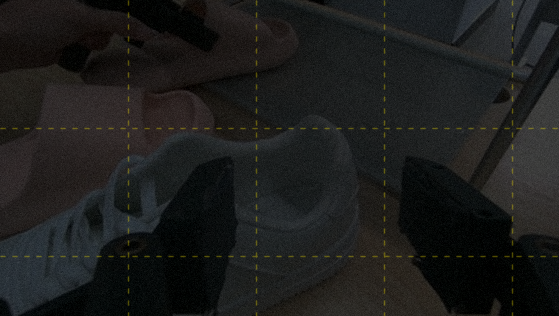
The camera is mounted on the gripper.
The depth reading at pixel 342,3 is 1.866m.
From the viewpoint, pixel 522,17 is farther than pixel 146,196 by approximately 1.753m.
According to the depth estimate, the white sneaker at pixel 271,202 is 0.257m from the camera.
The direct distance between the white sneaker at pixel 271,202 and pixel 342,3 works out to 1.867m.
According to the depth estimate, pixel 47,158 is 0.253m from the camera.
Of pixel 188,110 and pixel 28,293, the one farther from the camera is pixel 188,110.
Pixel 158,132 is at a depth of 0.325m.
